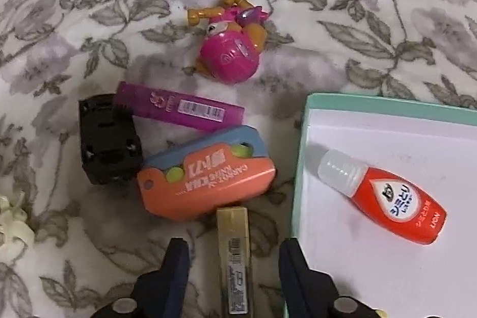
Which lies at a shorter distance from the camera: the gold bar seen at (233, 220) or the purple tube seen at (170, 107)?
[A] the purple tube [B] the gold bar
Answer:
B
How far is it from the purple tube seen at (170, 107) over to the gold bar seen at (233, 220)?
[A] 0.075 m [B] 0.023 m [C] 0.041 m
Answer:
A
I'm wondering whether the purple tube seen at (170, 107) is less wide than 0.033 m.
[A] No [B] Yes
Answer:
B
